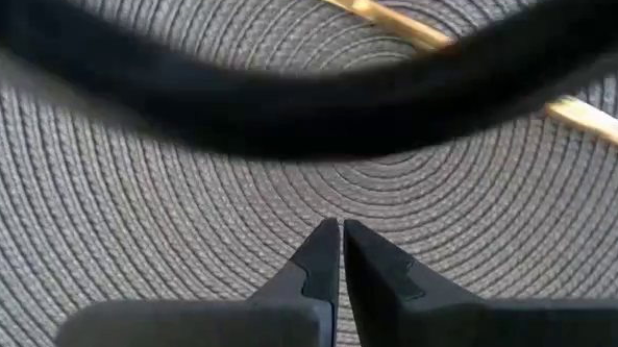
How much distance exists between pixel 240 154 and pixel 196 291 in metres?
0.055

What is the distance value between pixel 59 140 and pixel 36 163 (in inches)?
0.49

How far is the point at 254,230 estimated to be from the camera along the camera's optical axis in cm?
12.3

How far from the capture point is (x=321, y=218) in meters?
0.124

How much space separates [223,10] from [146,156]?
5.4 cm

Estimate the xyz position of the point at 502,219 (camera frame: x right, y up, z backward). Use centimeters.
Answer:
(7.5, -1.8, -12.9)

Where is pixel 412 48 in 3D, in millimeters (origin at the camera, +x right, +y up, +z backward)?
(35, 43, -115)

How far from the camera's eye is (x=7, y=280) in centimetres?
12.1

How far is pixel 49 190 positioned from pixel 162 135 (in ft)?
0.145

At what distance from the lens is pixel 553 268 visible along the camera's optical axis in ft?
0.440

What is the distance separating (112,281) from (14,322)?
4.0cm

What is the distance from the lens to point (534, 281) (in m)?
0.134

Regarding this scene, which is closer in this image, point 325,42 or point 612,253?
point 325,42

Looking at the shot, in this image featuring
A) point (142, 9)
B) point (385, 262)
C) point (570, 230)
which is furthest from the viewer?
point (570, 230)

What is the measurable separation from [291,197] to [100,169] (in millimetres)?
66

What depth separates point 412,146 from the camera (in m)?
0.121

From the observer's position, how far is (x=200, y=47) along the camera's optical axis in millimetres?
111

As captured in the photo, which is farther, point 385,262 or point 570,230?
point 570,230

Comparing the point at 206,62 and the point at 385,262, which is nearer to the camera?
the point at 385,262

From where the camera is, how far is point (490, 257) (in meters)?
0.131

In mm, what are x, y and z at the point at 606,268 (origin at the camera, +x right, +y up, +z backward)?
(124, -39, -136)

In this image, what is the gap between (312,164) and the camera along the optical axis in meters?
0.120

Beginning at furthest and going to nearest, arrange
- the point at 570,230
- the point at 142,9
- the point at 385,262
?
the point at 570,230 > the point at 142,9 > the point at 385,262
